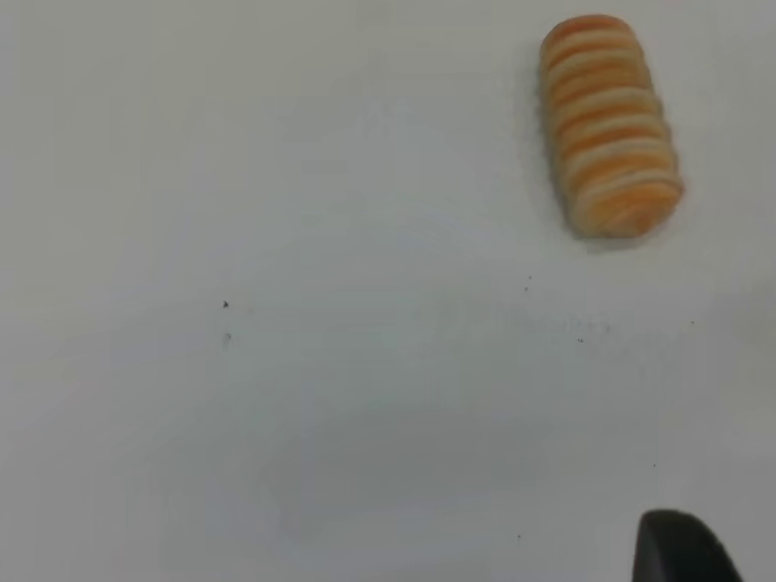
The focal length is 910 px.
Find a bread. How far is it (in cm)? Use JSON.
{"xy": [609, 127], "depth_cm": 48.6}
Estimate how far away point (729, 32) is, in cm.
56.9
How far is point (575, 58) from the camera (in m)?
0.515
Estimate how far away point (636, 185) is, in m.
0.472
